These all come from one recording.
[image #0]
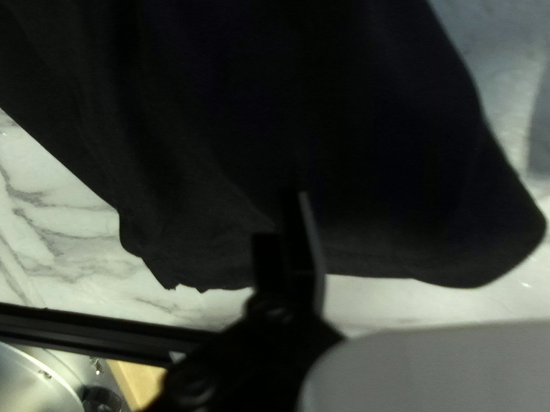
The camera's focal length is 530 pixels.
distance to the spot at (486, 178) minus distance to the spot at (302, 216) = 0.037 m
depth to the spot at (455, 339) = 0.077 m
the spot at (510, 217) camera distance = 0.170 m
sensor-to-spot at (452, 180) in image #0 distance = 0.160 m
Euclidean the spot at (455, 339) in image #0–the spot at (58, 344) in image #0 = 0.282 m
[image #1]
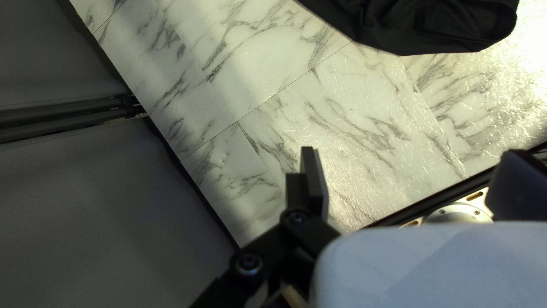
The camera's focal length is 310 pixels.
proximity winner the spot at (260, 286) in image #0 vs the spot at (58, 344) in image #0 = the spot at (260, 286) in image #0
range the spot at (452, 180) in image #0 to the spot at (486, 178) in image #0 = 0.013 m
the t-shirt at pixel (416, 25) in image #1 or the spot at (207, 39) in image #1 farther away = the spot at (207, 39) in image #1
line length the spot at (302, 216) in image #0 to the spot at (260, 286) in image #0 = 0.022 m
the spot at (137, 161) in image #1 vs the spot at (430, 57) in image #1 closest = the spot at (430, 57) in image #1
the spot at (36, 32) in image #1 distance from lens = 0.536 m
